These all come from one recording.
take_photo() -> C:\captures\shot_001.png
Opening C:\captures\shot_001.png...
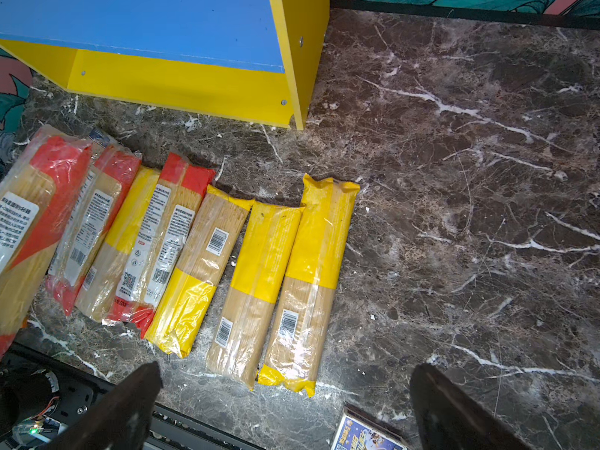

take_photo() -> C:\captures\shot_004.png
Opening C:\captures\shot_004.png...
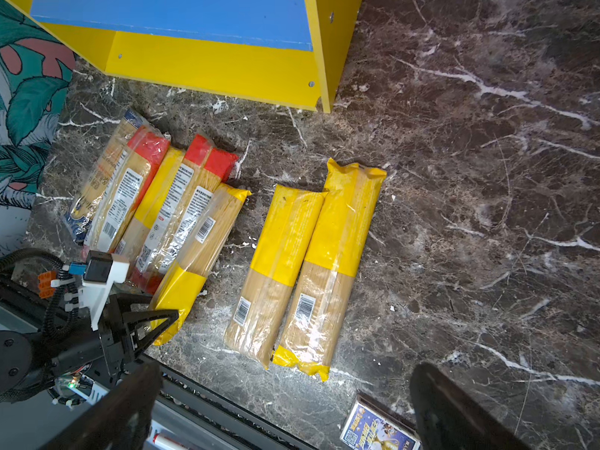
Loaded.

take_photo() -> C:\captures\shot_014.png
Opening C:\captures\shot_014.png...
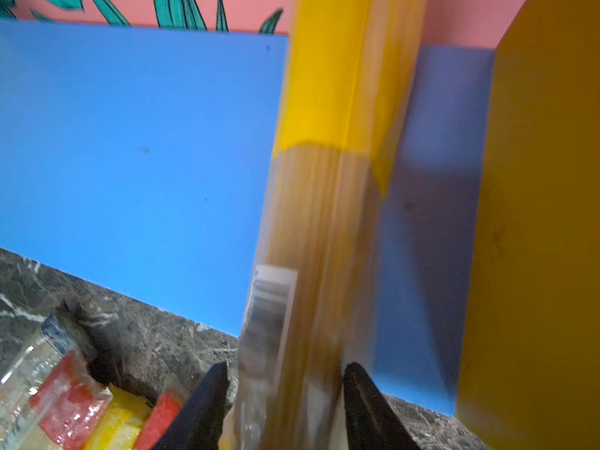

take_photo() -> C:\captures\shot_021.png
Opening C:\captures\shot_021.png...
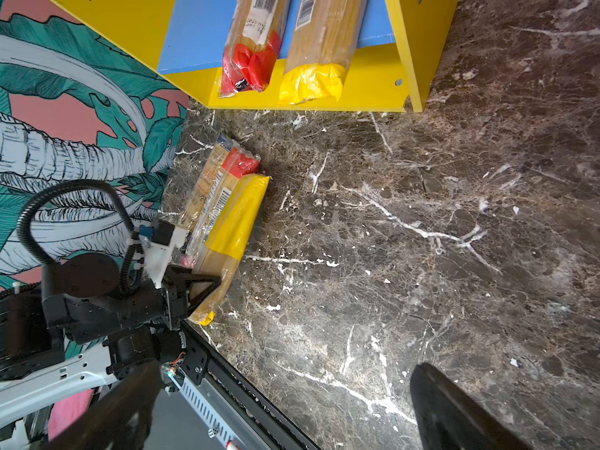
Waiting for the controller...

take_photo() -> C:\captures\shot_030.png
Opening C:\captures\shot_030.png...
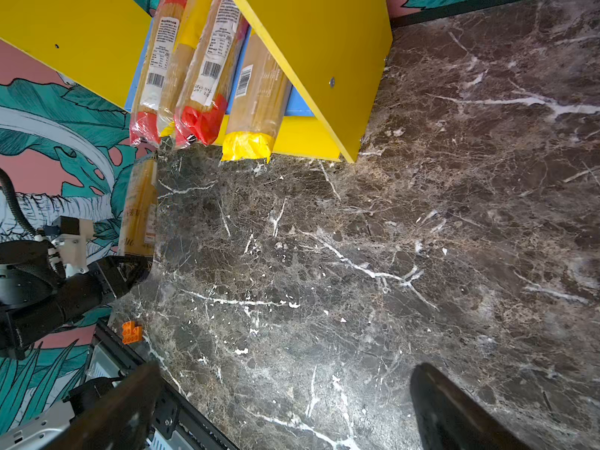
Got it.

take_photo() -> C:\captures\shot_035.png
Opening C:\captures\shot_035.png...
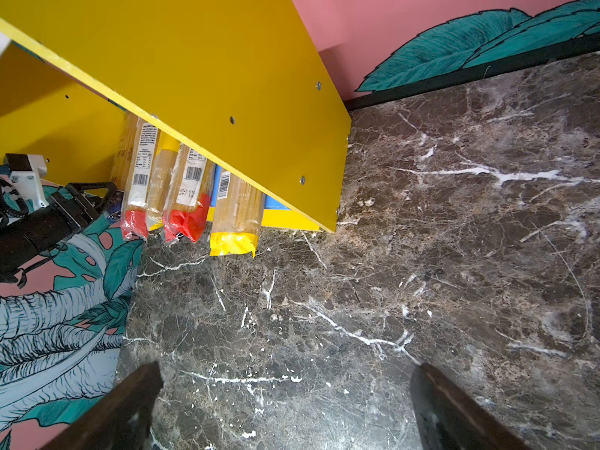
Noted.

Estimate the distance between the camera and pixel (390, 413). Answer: Estimated at 34.7 cm.
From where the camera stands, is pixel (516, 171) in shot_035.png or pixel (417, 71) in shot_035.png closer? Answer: Should be pixel (516, 171) in shot_035.png.
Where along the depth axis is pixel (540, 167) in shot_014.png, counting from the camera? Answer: 9.8 cm.
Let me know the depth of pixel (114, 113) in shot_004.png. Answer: Approximately 52.3 cm.
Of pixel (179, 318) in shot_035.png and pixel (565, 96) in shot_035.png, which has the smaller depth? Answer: Pixel (565, 96) in shot_035.png sits closer.
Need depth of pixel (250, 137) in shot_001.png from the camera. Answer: The camera is 45.3 cm from pixel (250, 137) in shot_001.png.
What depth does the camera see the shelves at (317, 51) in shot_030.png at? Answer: Close to 26.1 cm.
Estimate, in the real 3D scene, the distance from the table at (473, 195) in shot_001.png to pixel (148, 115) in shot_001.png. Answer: Approximately 58.8 cm.
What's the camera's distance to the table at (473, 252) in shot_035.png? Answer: Looks like 35.1 cm.
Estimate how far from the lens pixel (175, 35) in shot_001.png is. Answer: That's 32.4 cm.
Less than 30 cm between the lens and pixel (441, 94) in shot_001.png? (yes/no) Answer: No.
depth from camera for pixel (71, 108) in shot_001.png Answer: Approximately 49.8 cm.
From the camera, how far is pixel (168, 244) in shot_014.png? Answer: That's 15.7 cm.
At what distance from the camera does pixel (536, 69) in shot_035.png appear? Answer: It's about 36.6 cm away.
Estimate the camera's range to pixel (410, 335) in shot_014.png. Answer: Approximately 12.7 cm.
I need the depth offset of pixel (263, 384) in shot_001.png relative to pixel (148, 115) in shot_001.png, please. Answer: About -9.7 cm.
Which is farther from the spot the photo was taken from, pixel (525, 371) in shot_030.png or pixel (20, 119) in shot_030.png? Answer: Pixel (20, 119) in shot_030.png lies farther out.
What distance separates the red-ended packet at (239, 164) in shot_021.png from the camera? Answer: 48.3 cm from the camera.
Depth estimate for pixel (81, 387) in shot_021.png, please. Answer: Depth: 39.2 cm.
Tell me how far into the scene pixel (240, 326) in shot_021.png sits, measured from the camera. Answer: It's roughly 48.4 cm from the lens.
